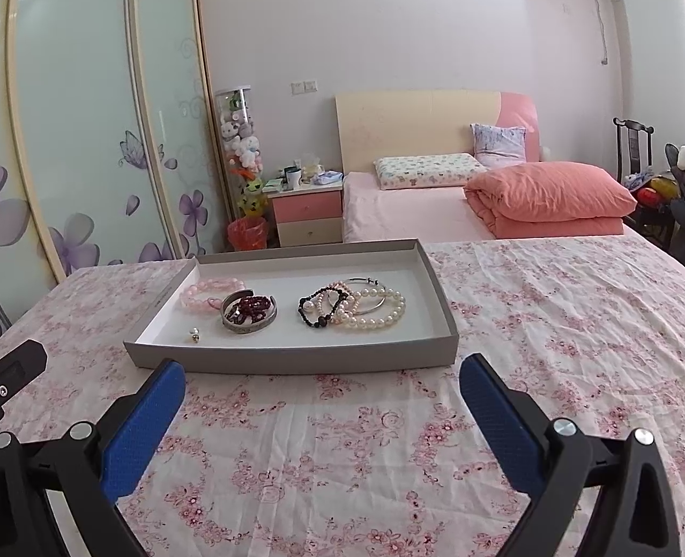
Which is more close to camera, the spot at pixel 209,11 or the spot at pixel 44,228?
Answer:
The spot at pixel 44,228.
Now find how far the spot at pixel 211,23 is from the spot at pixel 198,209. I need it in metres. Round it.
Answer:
1.4 m.
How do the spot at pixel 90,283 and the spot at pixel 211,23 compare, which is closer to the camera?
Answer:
The spot at pixel 90,283.
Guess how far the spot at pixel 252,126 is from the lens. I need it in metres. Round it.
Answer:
2.1 m.
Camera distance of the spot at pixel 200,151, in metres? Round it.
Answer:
1.9 m.
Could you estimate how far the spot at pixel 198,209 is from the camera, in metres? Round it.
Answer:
1.8 m.
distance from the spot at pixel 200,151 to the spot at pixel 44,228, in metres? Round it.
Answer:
1.4 m.
